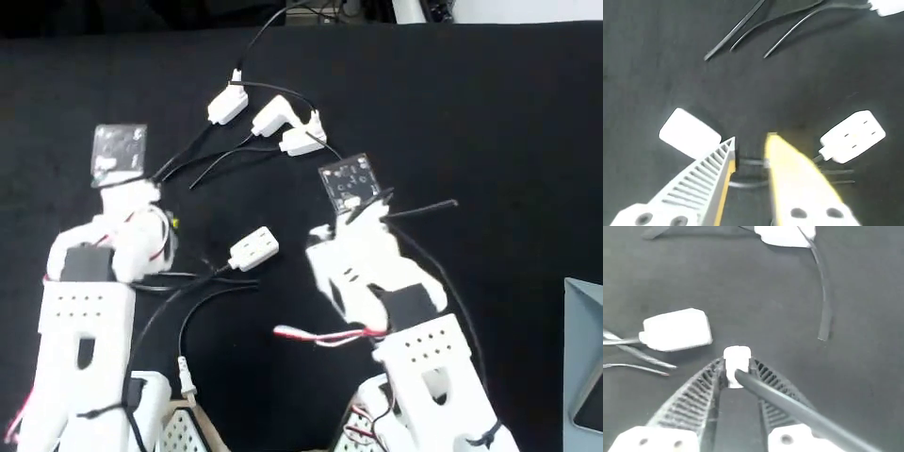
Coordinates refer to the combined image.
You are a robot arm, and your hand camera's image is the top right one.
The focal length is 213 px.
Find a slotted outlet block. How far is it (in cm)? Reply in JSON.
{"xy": [853, 136], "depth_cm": 18.8}
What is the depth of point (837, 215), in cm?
7.4
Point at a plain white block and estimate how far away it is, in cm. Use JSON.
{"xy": [690, 133], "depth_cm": 19.8}
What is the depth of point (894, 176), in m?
0.20
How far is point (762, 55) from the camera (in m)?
0.21
